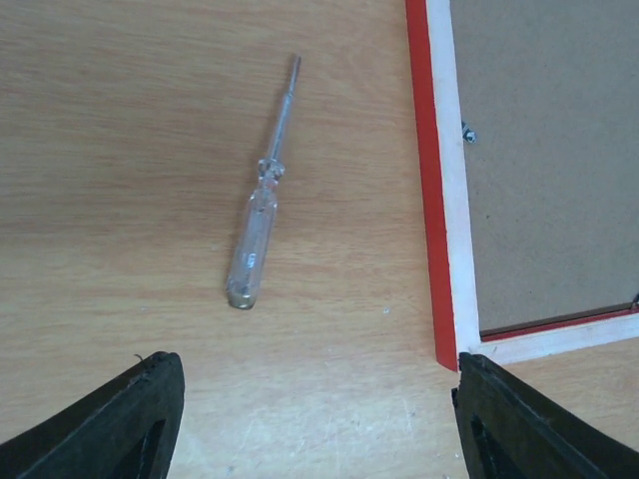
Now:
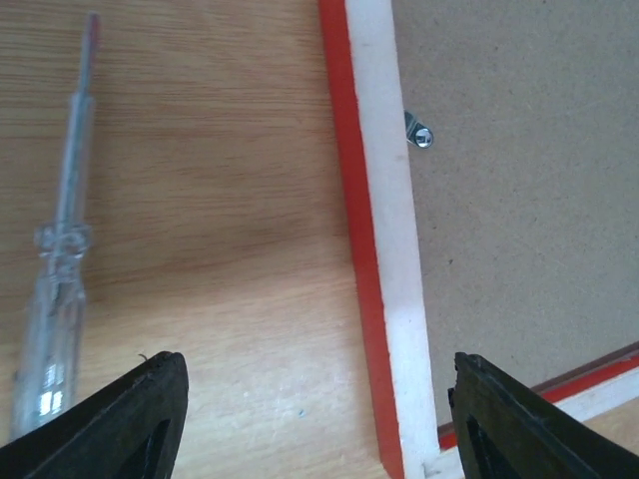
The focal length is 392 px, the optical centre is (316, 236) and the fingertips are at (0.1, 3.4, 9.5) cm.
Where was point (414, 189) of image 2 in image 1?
[466, 165]
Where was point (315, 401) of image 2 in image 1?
[396, 304]
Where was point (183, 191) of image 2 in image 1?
[330, 155]
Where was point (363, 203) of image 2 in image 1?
[435, 169]
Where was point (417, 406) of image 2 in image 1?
[466, 305]
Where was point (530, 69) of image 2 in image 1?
[538, 104]
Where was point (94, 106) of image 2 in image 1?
[293, 102]
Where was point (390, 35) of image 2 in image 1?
[454, 77]
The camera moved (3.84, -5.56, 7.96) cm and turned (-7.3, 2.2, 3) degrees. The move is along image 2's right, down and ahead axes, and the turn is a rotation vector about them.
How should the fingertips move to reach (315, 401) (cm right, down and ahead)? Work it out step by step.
Match in image 1: (396, 304)
Lens distortion: small
Without the rotation = (396, 304) rotated by (7.3, -2.2, -3) degrees = (382, 249)
Parallax in y = 249 - 401 = -152 px
Pixels from centre = 249 - 236 = 13 px
Depth = (focal length · move down - pixels from centre · move ahead) / parallax = (392 · (-5.56) - 13 · 7.96) / (-152) = (-2179.52 - 103.48) / (-152) = -2283 / (-152) = 15.0 cm
Right of the camera = (x - centre x) · depth / focal length = (315 - 316) · 15.0 / 392 = 0.0 cm
Down from the camera = (y - centre y) · depth / focal length = (401 - 236) · 15.0 / 392 = 6.3 cm
Offset = (right, down, depth) - fingertips = (0.0, 6.3, 15.0) - (0.1, 3.4, 9.5) = (-0.1, 2.9, 5.5) cm
Between the fingers? no
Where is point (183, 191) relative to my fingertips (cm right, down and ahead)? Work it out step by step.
Match in image 1: (330, 155)
Lens distortion: small
Without the rotation = (330, 155) rotated by (7.3, -2.2, -3) degrees = (309, 101)
Parallax in x = 309 - 183 = 126 px
Pixels from centre = 309 - 316 = -7 px
Depth = (focal length · move right - pixels from centre · move ahead) / parallax = (392 · 3.84 - (-7) · 7.96) / 126 = (1505.28 - (-55.72)) / 126 = 1561 / 126 = 12.4 cm
Right of the camera = (x - centre x) · depth / focal length = (183 - 316) · 12.4 / 392 = -4.2 cm
Down from the camera = (y - centre y) · depth / focal length = (191 - 236) · 12.4 / 392 = -1.4 cm
Offset = (right, down, depth) - fingertips = (-4.2, -1.4, 12.4) - (0.1, 3.4, 9.5) = (-4.3, -4.8, 2.9) cm
Between the fingers? no
